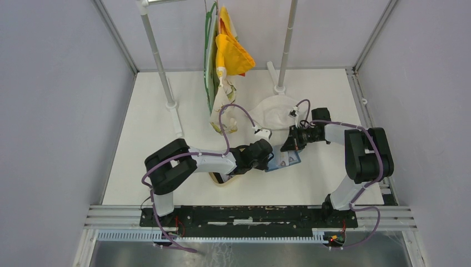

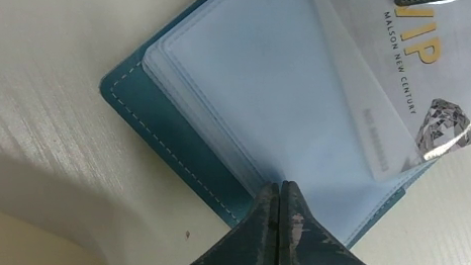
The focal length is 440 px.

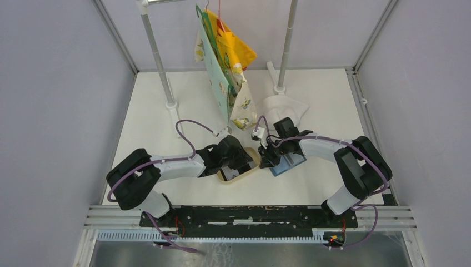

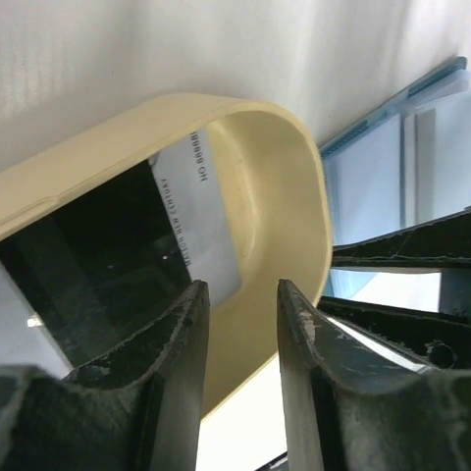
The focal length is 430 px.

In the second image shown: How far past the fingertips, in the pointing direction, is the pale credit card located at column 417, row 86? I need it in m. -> 0.030 m.
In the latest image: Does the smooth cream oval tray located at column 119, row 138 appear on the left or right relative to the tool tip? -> Left.
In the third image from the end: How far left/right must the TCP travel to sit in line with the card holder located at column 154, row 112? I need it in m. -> Left by 0.038 m.
